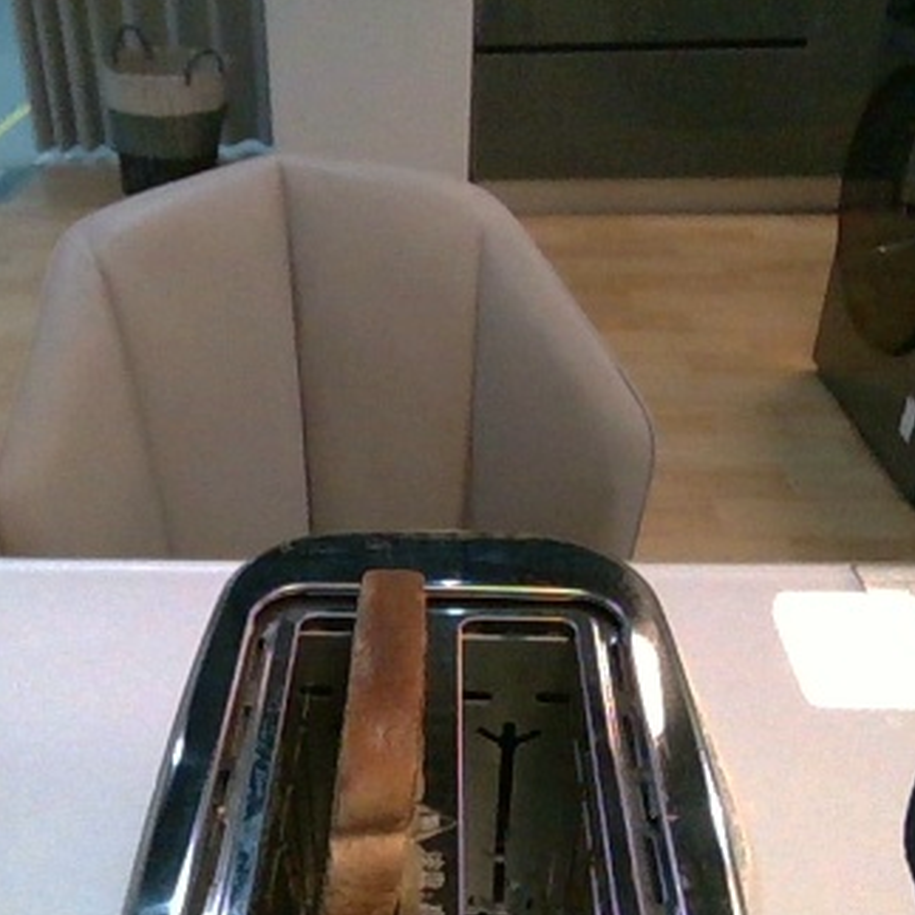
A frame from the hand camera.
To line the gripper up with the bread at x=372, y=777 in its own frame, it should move 0.002 metres left and 0.118 metres down.
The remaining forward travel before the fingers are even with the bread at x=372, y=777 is 0.131 metres.
